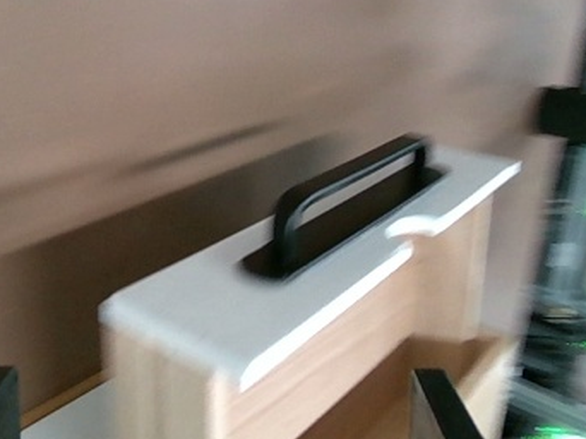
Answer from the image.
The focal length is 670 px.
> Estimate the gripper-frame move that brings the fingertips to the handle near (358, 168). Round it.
Right by 0.07 meters, up by 0.02 meters and forward by 0.22 meters
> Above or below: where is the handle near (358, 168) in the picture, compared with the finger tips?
Above
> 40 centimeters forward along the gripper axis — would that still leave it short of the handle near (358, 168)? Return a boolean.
False
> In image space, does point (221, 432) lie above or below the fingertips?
Below
